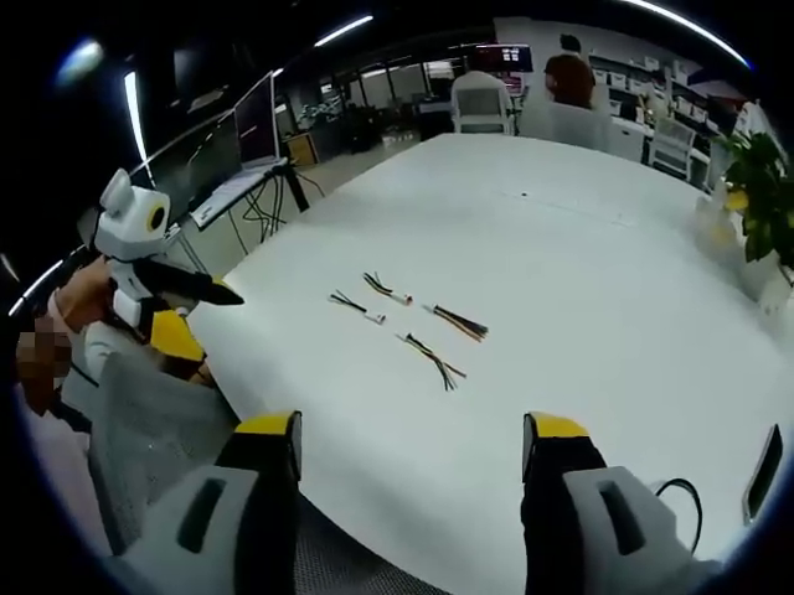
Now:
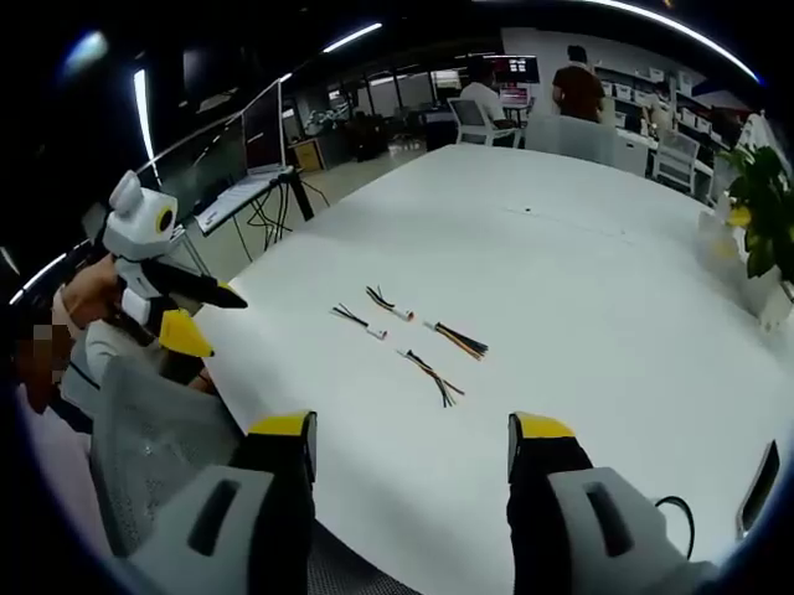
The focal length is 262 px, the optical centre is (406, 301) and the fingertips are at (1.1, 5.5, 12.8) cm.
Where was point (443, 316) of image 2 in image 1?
[442, 299]
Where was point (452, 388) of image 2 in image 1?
[453, 371]
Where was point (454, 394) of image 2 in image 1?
[456, 377]
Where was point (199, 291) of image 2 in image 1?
[193, 289]
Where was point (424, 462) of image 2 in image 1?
[426, 448]
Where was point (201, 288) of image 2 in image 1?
[195, 285]
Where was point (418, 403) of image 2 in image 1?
[418, 387]
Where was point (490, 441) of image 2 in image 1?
[493, 424]
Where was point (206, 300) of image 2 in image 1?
[201, 298]
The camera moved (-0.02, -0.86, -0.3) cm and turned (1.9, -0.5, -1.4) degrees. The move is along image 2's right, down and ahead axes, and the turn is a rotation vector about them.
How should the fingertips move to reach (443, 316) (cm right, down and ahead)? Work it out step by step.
In image 1: (442, 299)
Lens distortion: small
With the camera's turn undone = (442, 299) rotated by (-1.9, 0.5, 1.4) degrees = (444, 309)
Parallax in y = 309 - 316 = -7 px, too small to triangulate
Depth by eye: about 31.4 cm
Right of the camera = (x - centre x) * depth / focal length = (443 - 406) * 31.4 / 262 = 4.4 cm
Down from the camera = (y - centre y) * depth / focal length = (316 - 301) * 31.4 / 262 = 1.8 cm
Offset = (right, down, depth) - fingertips = (4.4, 1.8, 31.4) - (1.1, 5.5, 12.8) = (3.3, -3.7, 18.6) cm
Between the fingers? no
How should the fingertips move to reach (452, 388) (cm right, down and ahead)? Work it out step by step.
In image 1: (453, 371)
Lens distortion: small
With the camera's turn undone = (453, 371) rotated by (-1.9, 0.5, 1.4) degrees = (454, 382)
Parallax in y = 382 - 388 = -6 px, too small to triangulate
Depth by eye: about 24.4 cm
Right of the camera: about 4.5 cm
Down from the camera: about 8.6 cm
Offset = (right, down, depth) - fingertips = (4.5, 8.6, 24.4) - (1.1, 5.5, 12.8) = (3.4, 3.1, 11.6) cm
Between the fingers? no
